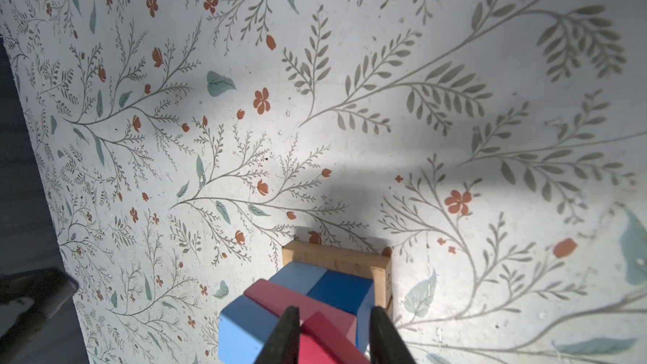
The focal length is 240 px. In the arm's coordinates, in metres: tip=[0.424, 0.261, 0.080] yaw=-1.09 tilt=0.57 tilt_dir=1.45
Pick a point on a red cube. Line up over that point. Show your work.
Red cube: pixel (330, 360)
Where the gripper would land: (378, 255)
Gap right in the picture ~ 0.002 m
Gap up in the picture ~ -0.011 m
Picture right, in the arm's axes = (cos(yaw), sin(yaw)) = (cos(-1.09), sin(-1.09)) = (0.462, -0.887)
Picture up, in the arm's axes = (-sin(yaw), cos(yaw)) = (0.887, 0.462)
Move = gap right * picture right + gap up * picture up = 0.002 * (0.462, -0.887) + (-0.011) * (0.887, 0.462) = (-0.009, -0.007) m
New position = tip + move = (0.424, 0.261) + (-0.009, -0.007) = (0.415, 0.254) m
Length of the move = sqrt((-0.009)**2 + (-0.007)**2) = 0.011 m
Lined up already (within 0.02 m)? 0.011 < 0.02, so yes
